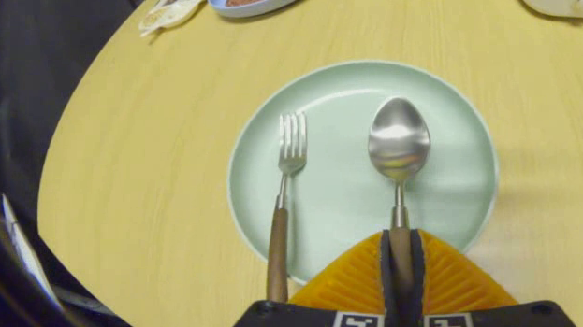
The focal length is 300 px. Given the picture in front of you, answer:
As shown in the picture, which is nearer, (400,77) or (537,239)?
(537,239)

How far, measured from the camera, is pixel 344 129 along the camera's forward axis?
25.9 centimetres

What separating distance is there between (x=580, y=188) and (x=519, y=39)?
20.8cm

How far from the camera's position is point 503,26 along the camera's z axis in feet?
0.810

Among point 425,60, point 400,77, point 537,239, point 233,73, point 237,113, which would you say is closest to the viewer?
point 537,239

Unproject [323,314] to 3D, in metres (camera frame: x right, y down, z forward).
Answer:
(0.004, 0.053, 0.080)

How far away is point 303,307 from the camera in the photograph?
85 millimetres

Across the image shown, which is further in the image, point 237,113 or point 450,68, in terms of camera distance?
point 237,113

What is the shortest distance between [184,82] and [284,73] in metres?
0.158

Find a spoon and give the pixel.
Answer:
(399, 144)

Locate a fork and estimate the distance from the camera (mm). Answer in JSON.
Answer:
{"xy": [288, 171], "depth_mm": 257}

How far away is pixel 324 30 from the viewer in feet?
1.121

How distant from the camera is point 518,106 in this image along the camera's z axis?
0.683 feet

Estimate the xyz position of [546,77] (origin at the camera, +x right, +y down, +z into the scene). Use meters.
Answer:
(0.246, -0.090, 0.205)

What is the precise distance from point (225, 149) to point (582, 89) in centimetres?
37.1

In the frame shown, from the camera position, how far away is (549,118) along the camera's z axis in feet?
0.626

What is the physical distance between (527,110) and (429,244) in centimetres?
19.2

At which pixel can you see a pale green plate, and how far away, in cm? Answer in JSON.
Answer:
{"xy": [446, 116], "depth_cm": 21.9}

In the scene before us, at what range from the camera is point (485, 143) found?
0.188 m

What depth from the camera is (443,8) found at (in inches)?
11.43
